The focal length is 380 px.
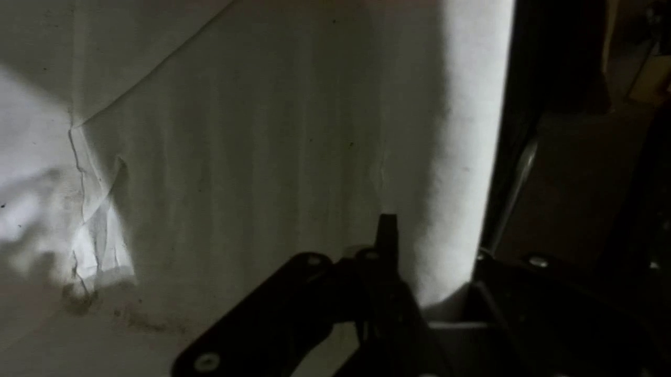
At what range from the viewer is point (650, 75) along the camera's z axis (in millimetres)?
787

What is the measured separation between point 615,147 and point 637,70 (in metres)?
0.161

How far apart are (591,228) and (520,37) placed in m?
0.653

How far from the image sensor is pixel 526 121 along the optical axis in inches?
17.19

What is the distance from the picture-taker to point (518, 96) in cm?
43.2

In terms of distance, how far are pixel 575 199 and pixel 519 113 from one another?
1.863ft

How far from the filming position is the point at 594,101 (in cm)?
39.9

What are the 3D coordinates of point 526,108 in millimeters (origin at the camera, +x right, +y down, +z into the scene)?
(212, -92, 433)

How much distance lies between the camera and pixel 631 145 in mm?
837

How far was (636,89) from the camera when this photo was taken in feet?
2.633

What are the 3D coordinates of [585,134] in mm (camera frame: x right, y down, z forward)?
(546, -122, 849)

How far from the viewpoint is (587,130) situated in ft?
2.776

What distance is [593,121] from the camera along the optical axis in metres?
0.840

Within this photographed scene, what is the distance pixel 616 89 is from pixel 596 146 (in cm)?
12.3

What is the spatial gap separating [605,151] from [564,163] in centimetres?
8.4

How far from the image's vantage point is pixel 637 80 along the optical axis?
0.796m

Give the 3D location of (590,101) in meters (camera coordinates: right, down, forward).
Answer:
(0.263, -0.092, 0.401)
